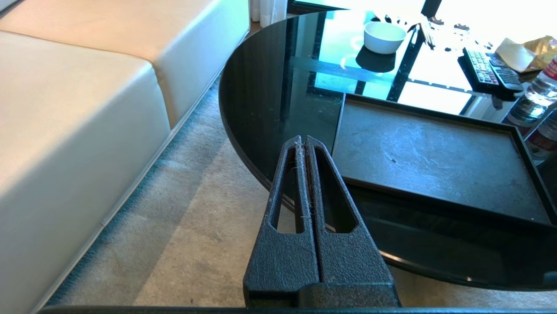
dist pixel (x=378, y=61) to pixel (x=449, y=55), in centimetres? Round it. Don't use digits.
twenty-four centimetres
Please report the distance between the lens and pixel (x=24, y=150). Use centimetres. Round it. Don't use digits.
fifty-three centimetres
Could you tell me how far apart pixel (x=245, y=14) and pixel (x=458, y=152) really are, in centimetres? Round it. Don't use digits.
one hundred thirty-one centimetres
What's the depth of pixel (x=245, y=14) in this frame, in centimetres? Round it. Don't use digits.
one hundred forty-nine centimetres
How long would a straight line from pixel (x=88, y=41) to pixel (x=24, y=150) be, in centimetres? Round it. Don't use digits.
forty-six centimetres
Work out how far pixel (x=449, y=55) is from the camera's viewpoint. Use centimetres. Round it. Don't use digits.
eighty-three centimetres
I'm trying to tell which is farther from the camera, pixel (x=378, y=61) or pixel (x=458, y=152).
pixel (x=378, y=61)
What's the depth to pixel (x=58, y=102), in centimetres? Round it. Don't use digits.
sixty-three centimetres
